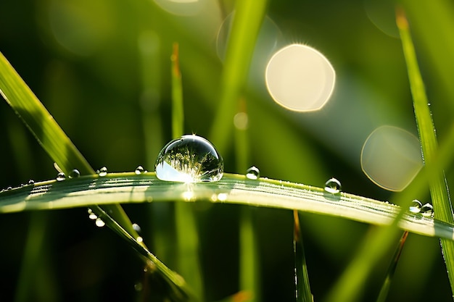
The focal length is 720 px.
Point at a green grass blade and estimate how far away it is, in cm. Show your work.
Position in the image: (180, 208)
Endpoints: (173, 45), (201, 299)
Apparent size = √((201 − 173)² + (299 − 45)²) = 256 px
Real size ≈ 1.9 cm
Distance = focal length × real size ÷ apparent size = 720 × 1.9 ÷ 256 = 5.3 cm
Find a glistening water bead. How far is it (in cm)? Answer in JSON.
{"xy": [189, 161], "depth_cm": 5.2}
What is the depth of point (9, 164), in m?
0.07
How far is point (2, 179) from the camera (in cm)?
7.0
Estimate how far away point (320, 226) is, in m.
0.06
